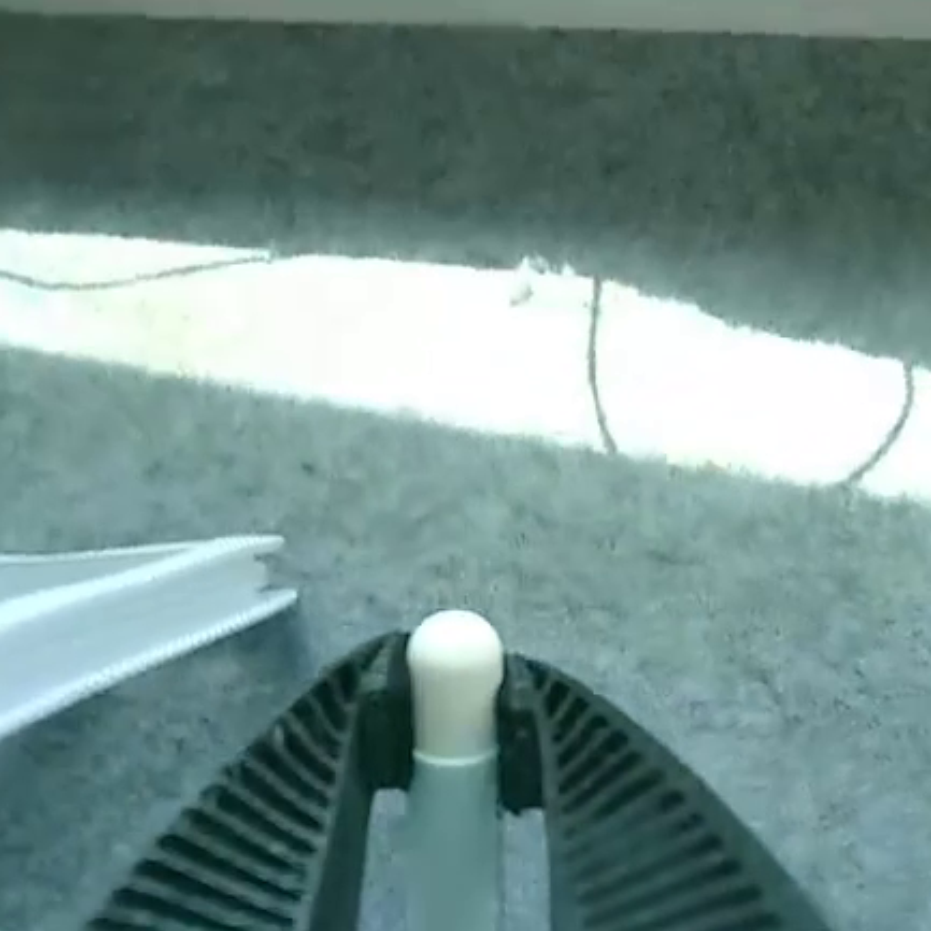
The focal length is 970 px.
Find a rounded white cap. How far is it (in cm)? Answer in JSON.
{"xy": [454, 684], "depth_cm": 11.9}
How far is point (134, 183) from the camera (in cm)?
36.9
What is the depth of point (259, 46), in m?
0.39
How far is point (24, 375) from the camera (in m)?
0.33
